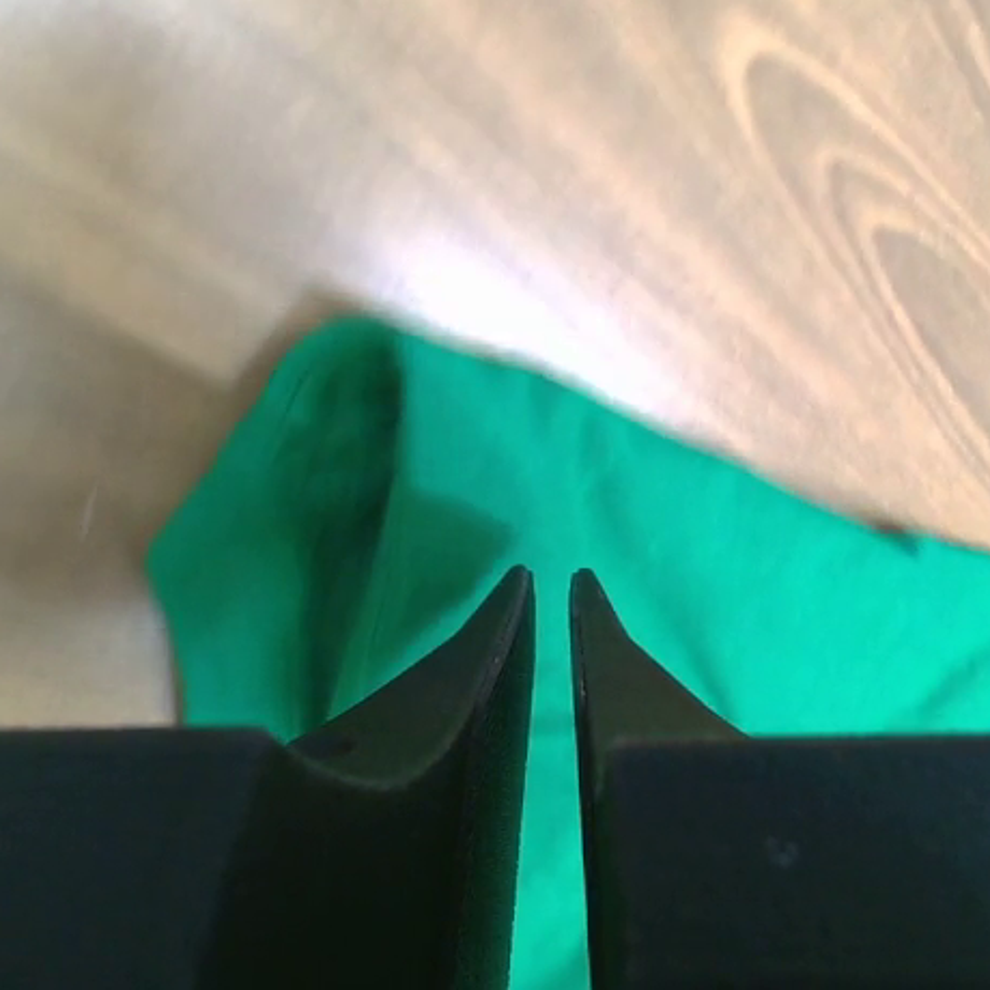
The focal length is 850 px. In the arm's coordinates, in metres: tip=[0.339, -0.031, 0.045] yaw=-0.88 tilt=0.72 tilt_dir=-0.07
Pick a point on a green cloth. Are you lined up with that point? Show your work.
Green cloth: at (399, 468)
Where the gripper would land if lowered vertically: (478, 530)
Error right in the picture ≈ -0.016 m
Error up in the picture ≈ 0.016 m
Picture right, in the arm's axes = (cos(yaw), sin(yaw)) = (cos(-0.88), sin(-0.88)) = (0.637, -0.771)
Picture up, in the arm's axes = (-sin(yaw), cos(yaw)) = (0.771, 0.637)
Move = error right · picture right + error up · picture up = -0.016 · (0.637, -0.771) + 0.016 · (0.771, 0.637) = (0.002, 0.023) m
New position = tip + move = (0.339, -0.031) + (0.002, 0.023) = (0.341, -0.008) m
Distance to move = √(0.002² + 0.023²) = 0.023 m
Lined up (within 0.02 m)? 0.023 ≥ 0.02, so no
